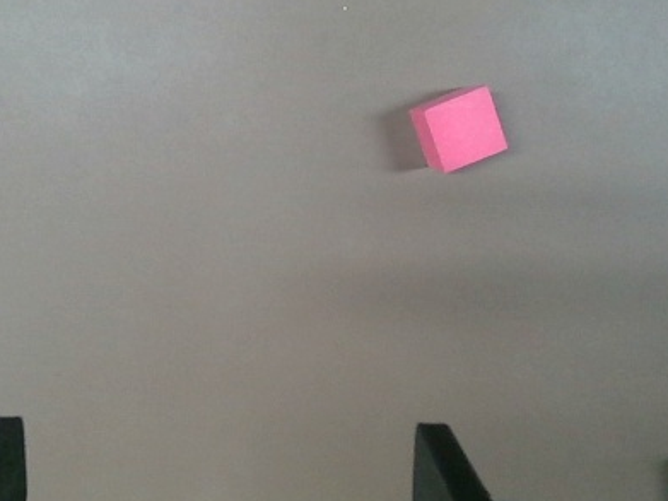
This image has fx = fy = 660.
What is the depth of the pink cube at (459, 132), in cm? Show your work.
True span ≈ 6.4 cm
Opposite edges: (447, 94), (470, 163)
Apparent span = √((470 − 447)² + (163 − 94)²) = 73 px
Depth = focal length × true span ÷ apparent span = 660 × 6.4 ÷ 73 = 57.9 cm
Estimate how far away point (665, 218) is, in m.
0.648
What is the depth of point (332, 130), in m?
0.638
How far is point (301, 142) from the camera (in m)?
0.640
